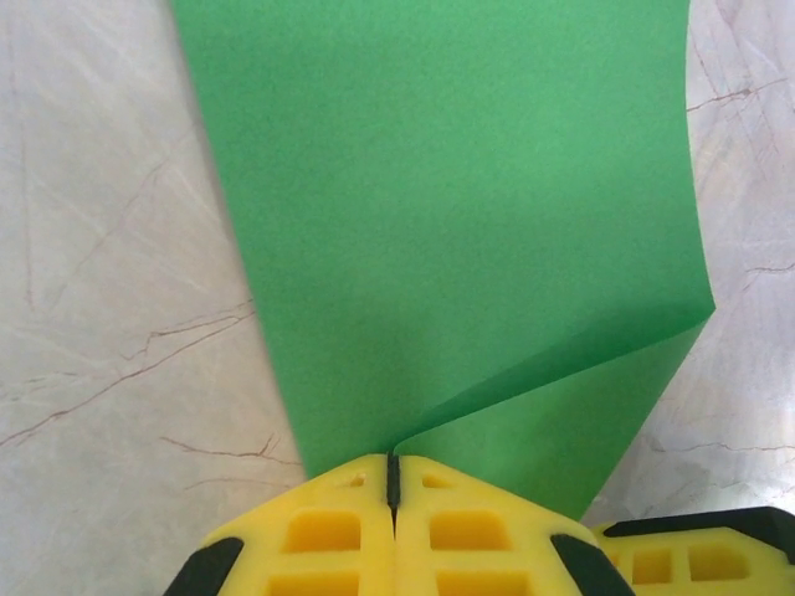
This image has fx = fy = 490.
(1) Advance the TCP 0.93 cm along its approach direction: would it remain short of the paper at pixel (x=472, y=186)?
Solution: Yes.
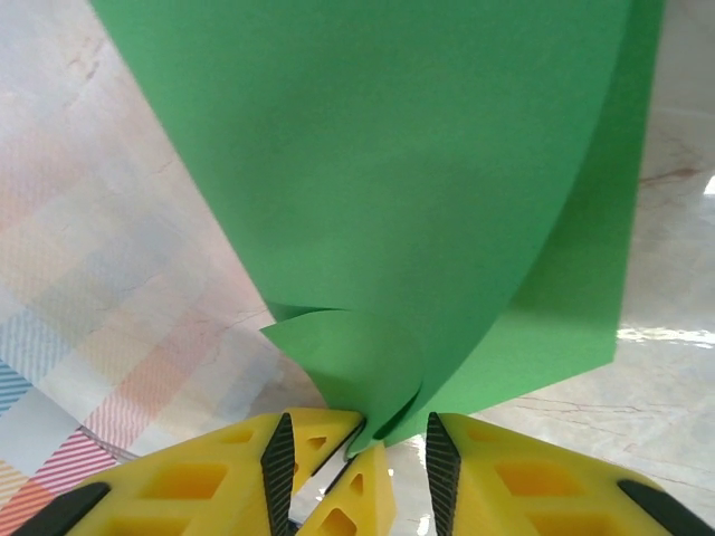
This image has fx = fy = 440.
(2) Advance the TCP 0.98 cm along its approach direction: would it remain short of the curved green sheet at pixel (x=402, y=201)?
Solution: Yes.
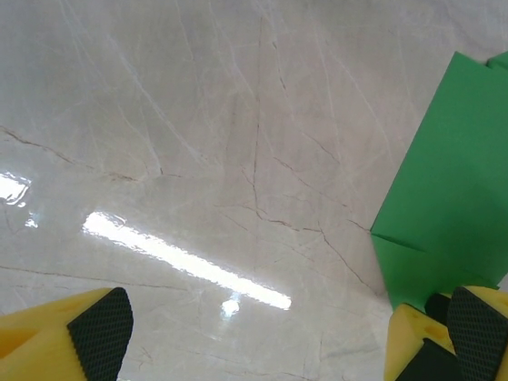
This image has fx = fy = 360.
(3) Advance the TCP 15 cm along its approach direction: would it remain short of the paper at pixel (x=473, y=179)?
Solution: No.
